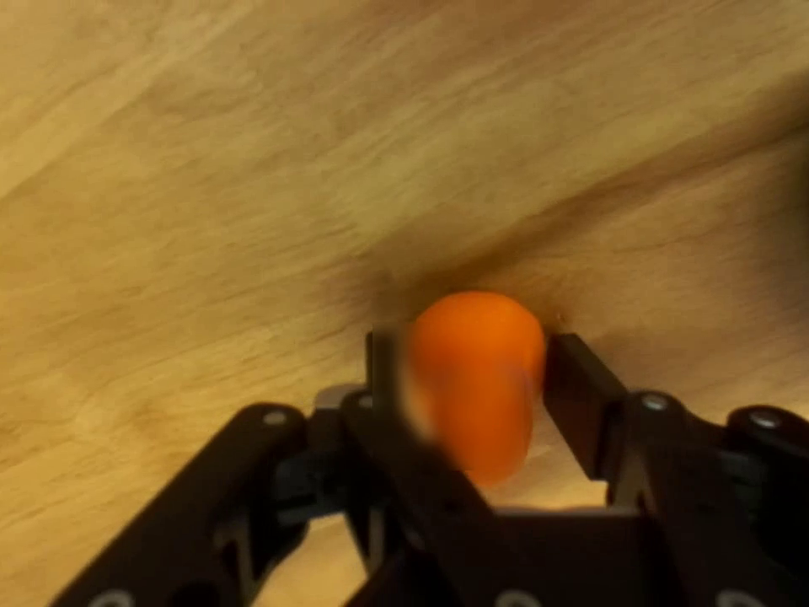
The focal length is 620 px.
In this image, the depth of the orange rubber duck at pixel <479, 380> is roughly 0.146m.
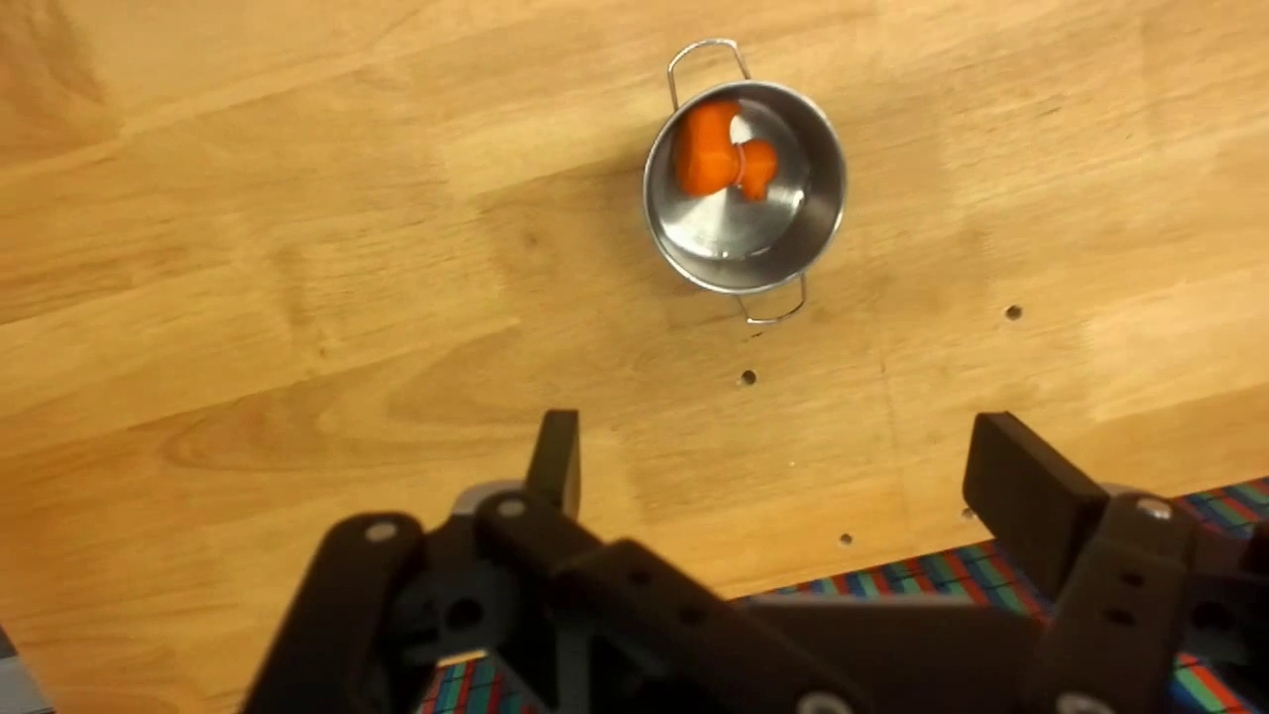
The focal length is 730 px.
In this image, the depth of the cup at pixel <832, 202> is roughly 0.373m.
